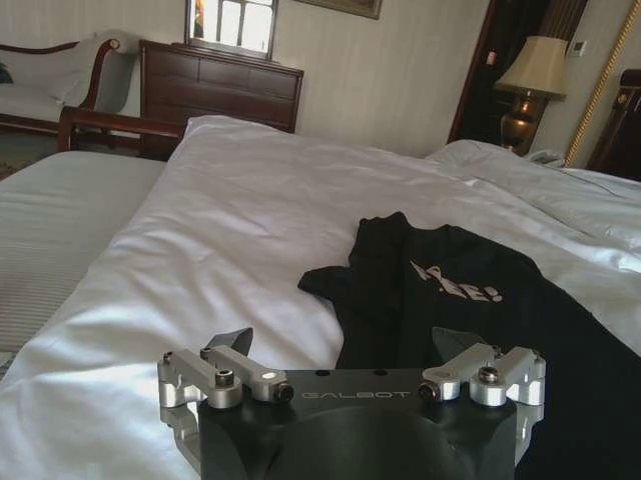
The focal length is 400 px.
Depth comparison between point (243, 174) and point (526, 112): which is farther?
Point (526, 112) is deeper.
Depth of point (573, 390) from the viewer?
About 42.0 centimeters from the camera.
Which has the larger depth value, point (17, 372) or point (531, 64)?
That's point (531, 64).
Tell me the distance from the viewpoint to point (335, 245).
I'd say 64.7 centimeters.
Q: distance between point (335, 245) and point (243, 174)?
I get 41.4 centimeters.
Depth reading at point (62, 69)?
About 286.3 centimeters from the camera.
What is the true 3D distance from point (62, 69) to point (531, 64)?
That's roughly 321.0 centimeters.
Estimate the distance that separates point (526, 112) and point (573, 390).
The distance is about 254.8 centimeters.
